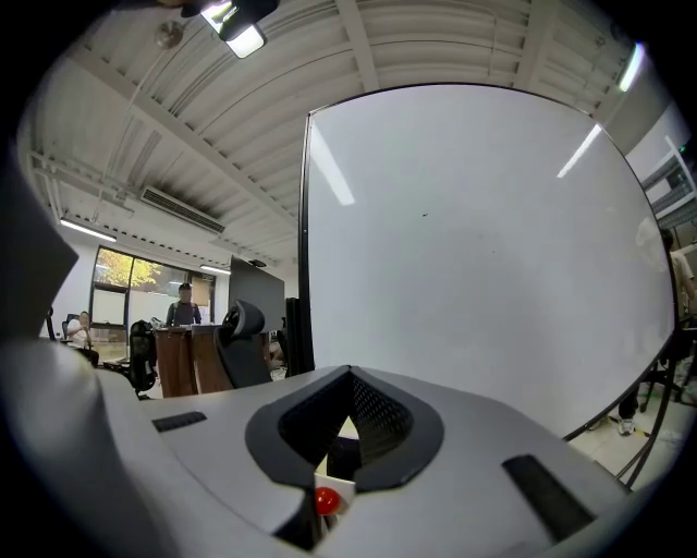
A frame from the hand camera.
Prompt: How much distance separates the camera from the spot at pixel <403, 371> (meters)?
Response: 0.200 m

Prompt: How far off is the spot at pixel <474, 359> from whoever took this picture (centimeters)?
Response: 17.5 cm

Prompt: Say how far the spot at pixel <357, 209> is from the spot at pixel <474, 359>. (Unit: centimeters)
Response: 28.6 cm

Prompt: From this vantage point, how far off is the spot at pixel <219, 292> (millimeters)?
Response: 2946 mm

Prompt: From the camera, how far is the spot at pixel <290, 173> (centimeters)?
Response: 176.9 cm

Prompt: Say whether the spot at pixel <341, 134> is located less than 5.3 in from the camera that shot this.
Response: No

